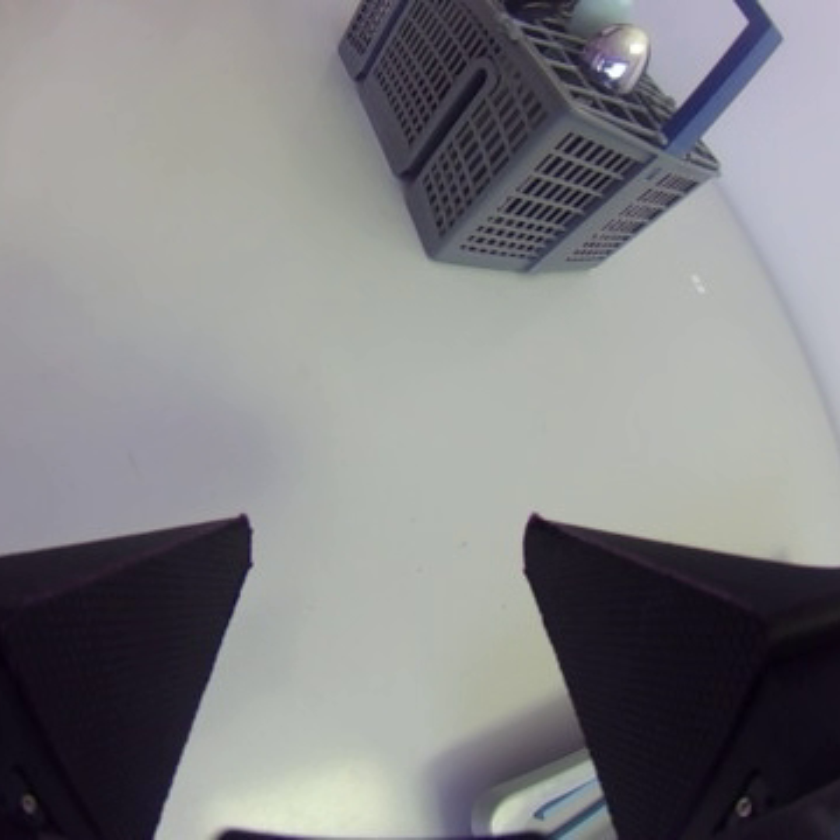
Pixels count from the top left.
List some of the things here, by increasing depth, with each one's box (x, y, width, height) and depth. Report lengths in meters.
- white and blue object: [471, 749, 145, 91], 0.181 m
- silver metal spoon: [579, 23, 72, 73], 0.200 m
- gray plastic cutlery basket: [338, 0, 441, 271], 0.222 m

